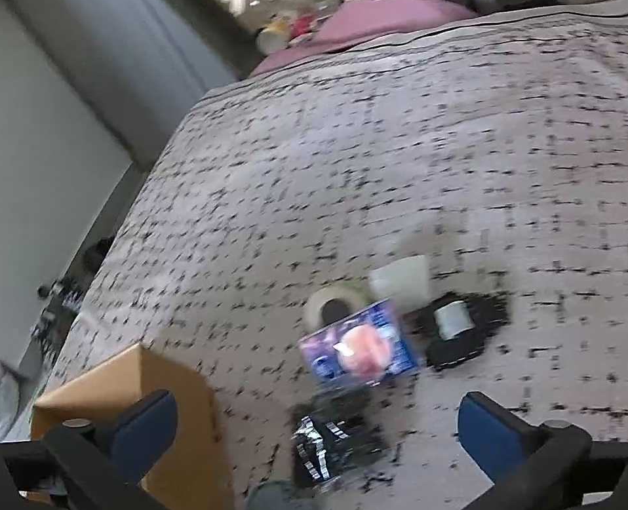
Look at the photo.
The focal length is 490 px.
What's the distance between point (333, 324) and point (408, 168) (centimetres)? 20.5
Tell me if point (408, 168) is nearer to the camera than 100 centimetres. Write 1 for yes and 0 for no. 1
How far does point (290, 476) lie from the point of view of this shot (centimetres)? 32.7
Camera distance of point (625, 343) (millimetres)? 274
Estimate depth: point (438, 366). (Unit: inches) 12.5
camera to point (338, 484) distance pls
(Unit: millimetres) 306
